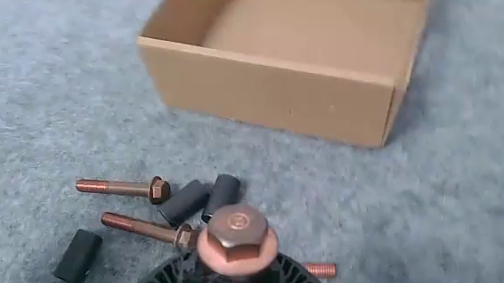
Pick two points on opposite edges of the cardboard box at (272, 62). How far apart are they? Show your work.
Physical span ≈ 18.8 cm
Edge pixels: (144, 62), (414, 62)
Apparent span = 414 - 144 = 270 px
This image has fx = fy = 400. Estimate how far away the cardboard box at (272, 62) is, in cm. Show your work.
Distance = focal length * physical span / apparent span = 400 * 18.8 / 270 = 27.9 cm
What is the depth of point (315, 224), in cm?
27.3
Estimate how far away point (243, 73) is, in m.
0.273
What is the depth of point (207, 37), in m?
0.384
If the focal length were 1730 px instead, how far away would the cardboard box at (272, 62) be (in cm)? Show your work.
Distance = focal length * physical span / apparent span = 1730 * 18.8 / 270 = 120.5 cm
